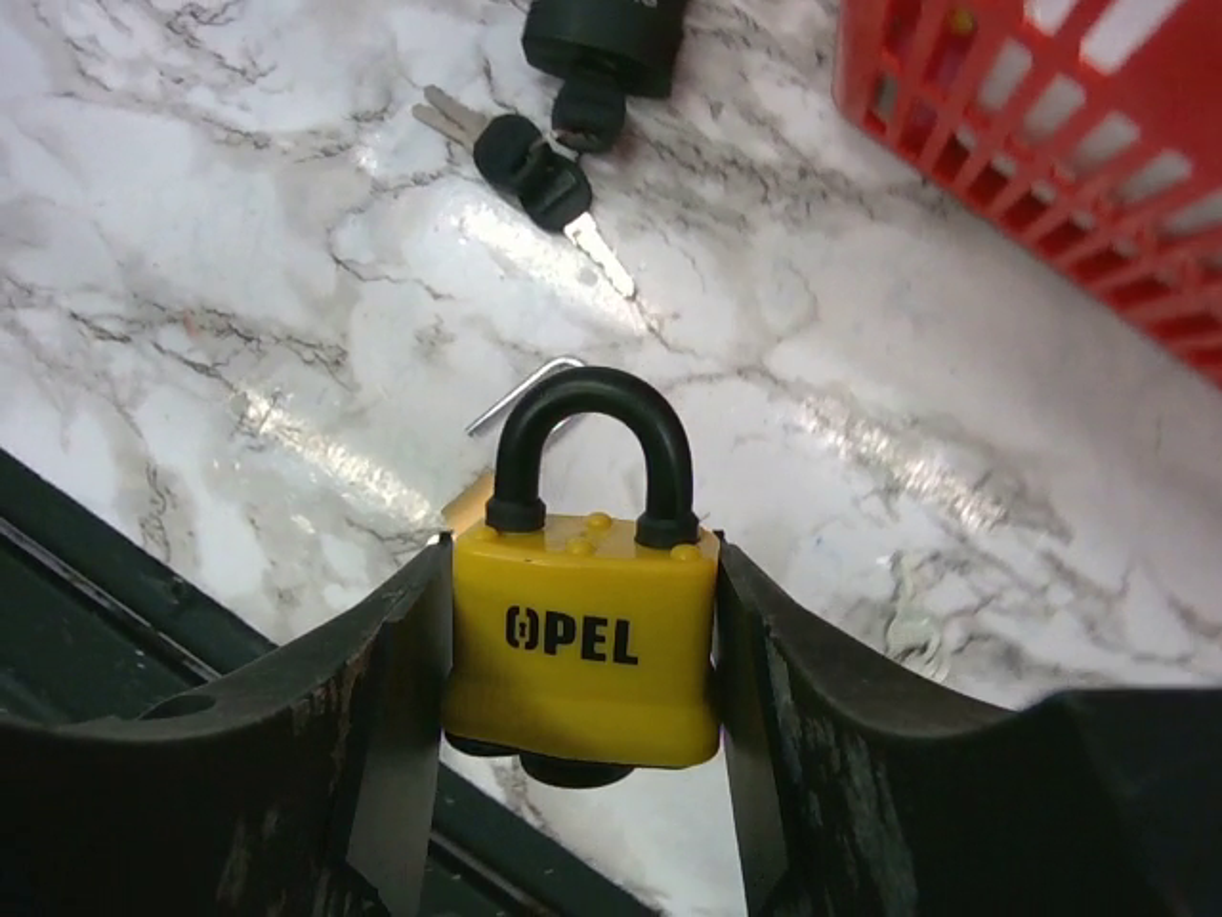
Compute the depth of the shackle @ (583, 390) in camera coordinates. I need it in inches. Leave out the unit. 4.8
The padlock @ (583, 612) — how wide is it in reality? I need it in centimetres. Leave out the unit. 4.2
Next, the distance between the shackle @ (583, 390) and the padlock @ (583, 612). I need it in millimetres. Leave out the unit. 35
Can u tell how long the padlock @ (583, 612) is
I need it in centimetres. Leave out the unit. 7.0
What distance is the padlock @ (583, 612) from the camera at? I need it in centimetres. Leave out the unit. 11.8
